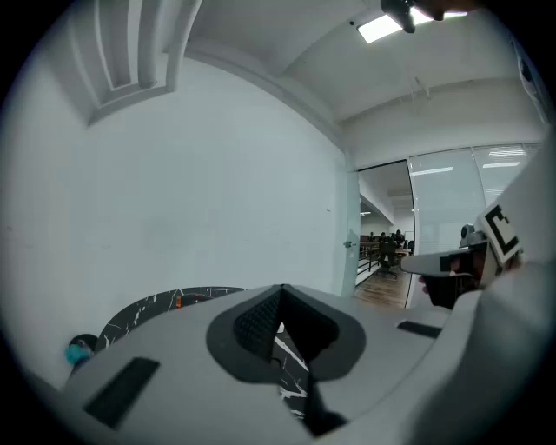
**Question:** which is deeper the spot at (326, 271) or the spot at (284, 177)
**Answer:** the spot at (326, 271)

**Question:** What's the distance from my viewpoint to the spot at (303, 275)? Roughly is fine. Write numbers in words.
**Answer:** one hundred twenty-two centimetres

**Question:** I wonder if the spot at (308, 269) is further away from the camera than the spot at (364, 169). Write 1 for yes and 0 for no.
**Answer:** 0

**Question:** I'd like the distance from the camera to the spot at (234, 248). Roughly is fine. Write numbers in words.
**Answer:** eighty-three centimetres

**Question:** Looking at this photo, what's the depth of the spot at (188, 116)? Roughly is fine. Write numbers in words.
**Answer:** sixty centimetres

